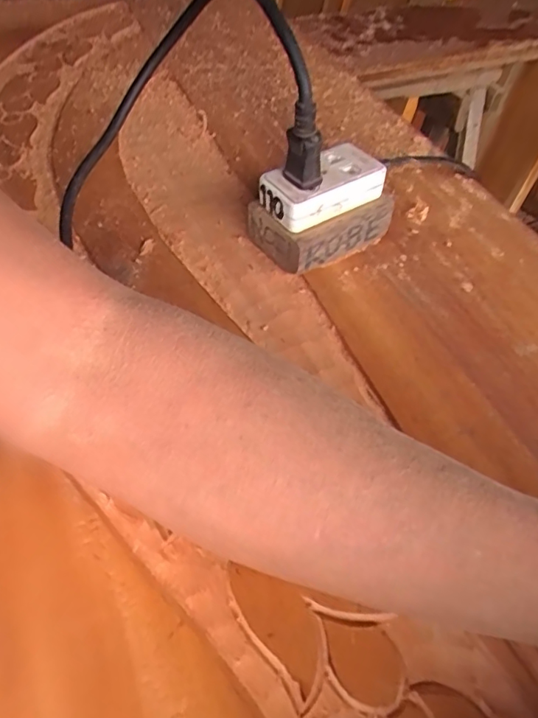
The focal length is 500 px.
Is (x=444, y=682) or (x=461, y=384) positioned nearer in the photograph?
(x=444, y=682)

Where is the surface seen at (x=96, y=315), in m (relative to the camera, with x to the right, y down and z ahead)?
(-0.072, -0.018, 0.209)

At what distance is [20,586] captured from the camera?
21.9 centimetres

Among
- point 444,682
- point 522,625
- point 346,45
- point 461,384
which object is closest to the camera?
point 522,625

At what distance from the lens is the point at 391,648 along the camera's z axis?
0.209m

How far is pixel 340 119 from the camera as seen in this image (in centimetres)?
47.7

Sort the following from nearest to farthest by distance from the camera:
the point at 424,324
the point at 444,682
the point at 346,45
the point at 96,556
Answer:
the point at 444,682 → the point at 96,556 → the point at 424,324 → the point at 346,45

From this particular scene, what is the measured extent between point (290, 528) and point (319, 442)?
3.5 cm

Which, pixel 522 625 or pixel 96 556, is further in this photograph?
pixel 96 556

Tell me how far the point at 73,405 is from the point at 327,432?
104mm

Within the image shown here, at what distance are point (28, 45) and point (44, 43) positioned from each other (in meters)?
0.021

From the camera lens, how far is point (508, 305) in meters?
0.329

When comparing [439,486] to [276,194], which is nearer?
[439,486]

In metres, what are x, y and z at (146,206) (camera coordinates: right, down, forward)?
(-0.096, -0.120, 0.392)

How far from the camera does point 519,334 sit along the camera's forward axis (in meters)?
0.314

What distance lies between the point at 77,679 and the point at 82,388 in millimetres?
115

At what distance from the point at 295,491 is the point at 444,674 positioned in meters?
0.101

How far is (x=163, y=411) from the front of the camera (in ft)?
0.662

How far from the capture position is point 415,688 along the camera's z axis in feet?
0.654

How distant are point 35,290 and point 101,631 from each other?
0.467 ft

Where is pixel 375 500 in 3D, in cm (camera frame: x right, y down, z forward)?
(4.0, 5.3, 18.7)

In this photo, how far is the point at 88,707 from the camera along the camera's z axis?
192mm

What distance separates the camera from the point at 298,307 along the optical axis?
1.088 ft
